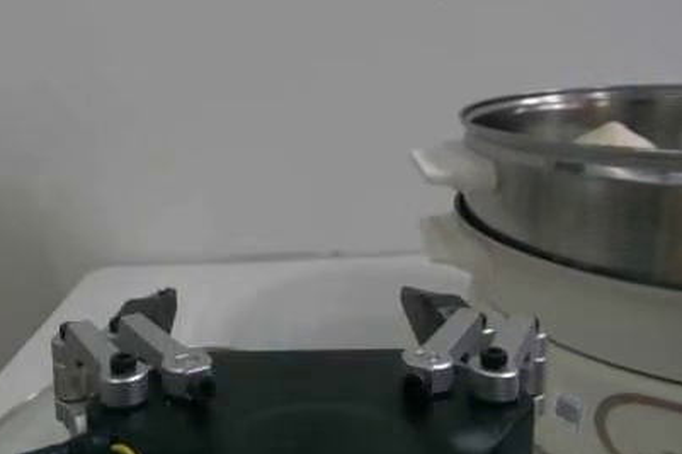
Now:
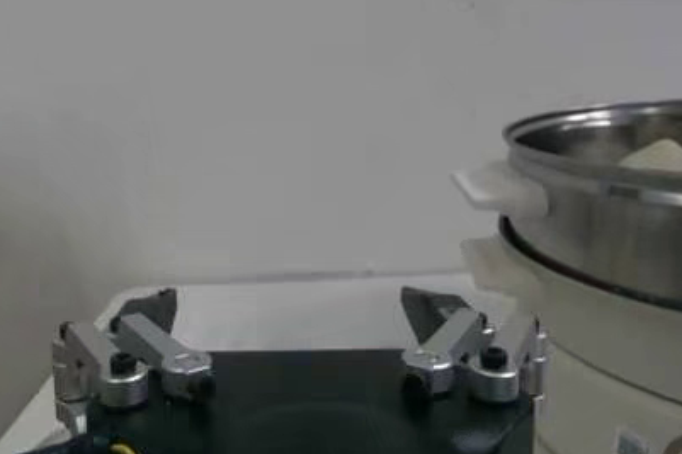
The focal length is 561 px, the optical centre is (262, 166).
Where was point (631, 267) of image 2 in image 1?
[571, 238]
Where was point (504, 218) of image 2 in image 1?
[460, 195]
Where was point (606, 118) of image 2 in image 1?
[558, 102]
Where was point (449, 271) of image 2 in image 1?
[414, 251]
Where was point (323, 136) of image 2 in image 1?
[292, 118]
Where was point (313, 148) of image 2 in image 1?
[282, 129]
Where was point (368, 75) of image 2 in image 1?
[336, 58]
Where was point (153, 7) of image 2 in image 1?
out of view
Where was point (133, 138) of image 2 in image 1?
[103, 117]
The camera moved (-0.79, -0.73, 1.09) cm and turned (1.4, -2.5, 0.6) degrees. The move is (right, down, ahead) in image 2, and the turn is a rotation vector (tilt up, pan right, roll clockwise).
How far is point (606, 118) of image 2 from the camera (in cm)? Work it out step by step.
Match in image 1: (558, 102)
Lens distortion: small
Without the rotation = (558, 102) rotated by (-1.4, 2.5, -0.6) degrees = (589, 111)
Parallax in x = 589 − 606 = -17 px
Pixels from centre = 589 − 262 = 327 px
Depth = (focal length × move right − pixels from centre × move ahead) / parallax = (561 × (-0.79) − 327 × 1.09) / (-17) = (-443.19 − 356.43) / (-17) = -799.62 / (-17) = 47.0 cm
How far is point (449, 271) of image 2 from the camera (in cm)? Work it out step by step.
Match in image 1: (414, 251)
Lens distortion: small
Without the rotation = (414, 251) rotated by (-1.4, 2.5, -0.6) degrees = (442, 265)
Parallax in x = 442 − 449 = -7 px, too small to triangulate
Depth ≈ 70.5 cm
